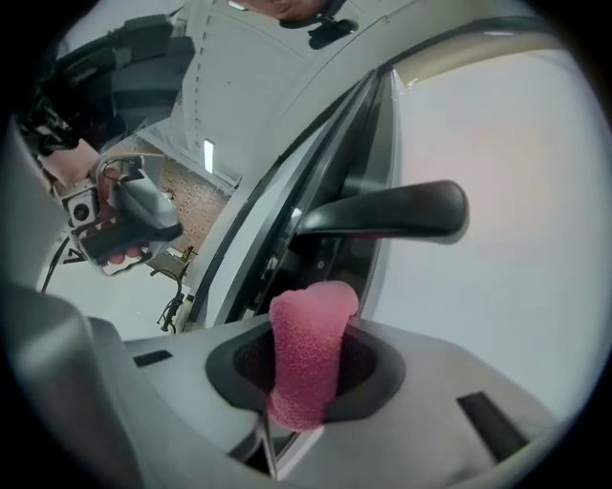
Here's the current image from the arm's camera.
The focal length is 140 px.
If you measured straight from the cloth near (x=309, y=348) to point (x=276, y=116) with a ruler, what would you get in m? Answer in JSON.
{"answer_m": 2.12}

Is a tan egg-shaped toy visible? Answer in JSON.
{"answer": false}

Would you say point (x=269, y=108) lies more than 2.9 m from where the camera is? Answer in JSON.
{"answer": false}

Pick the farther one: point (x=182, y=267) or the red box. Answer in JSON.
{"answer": null}

